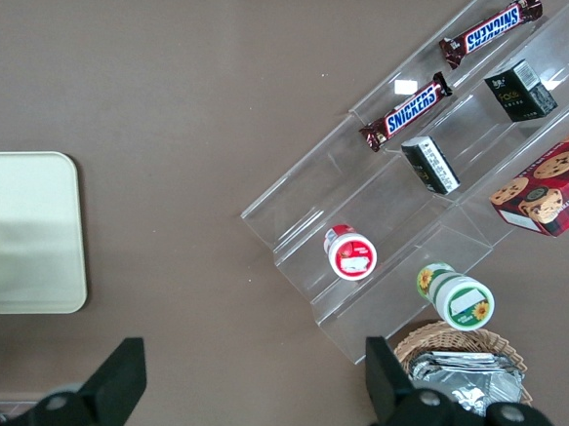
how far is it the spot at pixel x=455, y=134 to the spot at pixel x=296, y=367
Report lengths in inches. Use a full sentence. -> The vector from the spot at pixel x=455, y=134 to the spot at pixel x=296, y=367 has a length of 17.9 inches.
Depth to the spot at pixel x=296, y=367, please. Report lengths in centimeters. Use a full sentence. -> The range from the camera to the spot at pixel x=296, y=367 is 65.7 centimeters.
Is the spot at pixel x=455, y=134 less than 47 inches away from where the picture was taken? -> Yep
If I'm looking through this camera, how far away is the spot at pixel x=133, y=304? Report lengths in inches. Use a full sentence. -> The z-distance from the camera to the spot at pixel x=133, y=304 is 25.3 inches.
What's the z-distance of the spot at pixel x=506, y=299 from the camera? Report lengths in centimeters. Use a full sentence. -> The camera sees the spot at pixel x=506, y=299 at a depth of 63.4 centimeters.
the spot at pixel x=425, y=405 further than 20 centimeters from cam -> Nope
